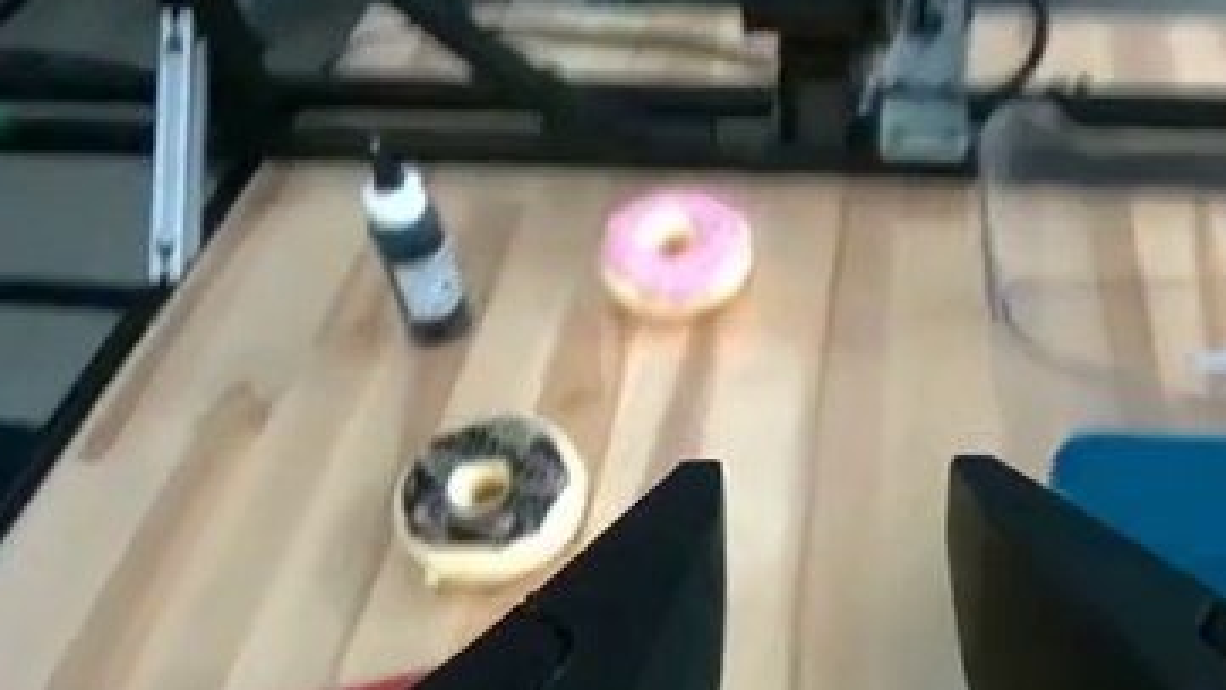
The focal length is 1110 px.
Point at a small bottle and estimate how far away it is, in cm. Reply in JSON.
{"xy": [409, 236], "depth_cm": 52.9}
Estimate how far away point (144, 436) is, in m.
0.548
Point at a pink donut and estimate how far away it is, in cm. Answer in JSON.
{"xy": [674, 236], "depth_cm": 59.9}
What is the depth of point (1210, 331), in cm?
55.8
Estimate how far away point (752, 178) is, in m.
0.663
